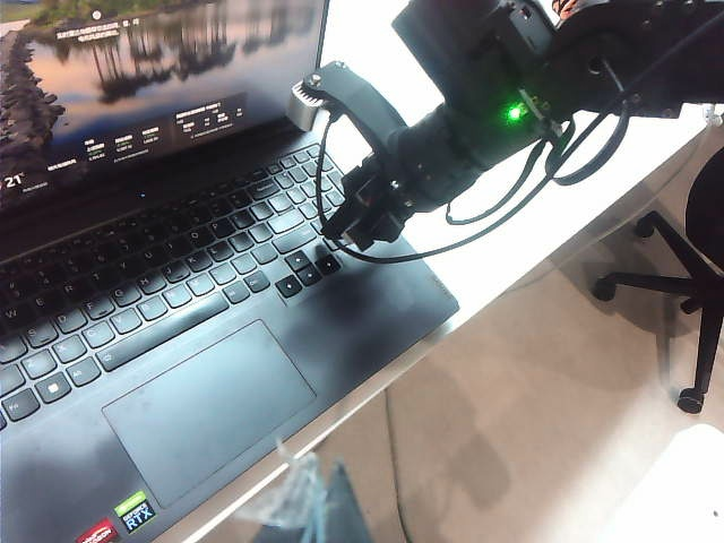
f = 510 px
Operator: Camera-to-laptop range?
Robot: 14.8 in
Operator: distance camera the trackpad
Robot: 13.6 in
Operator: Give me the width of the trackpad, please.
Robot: 2.9 in
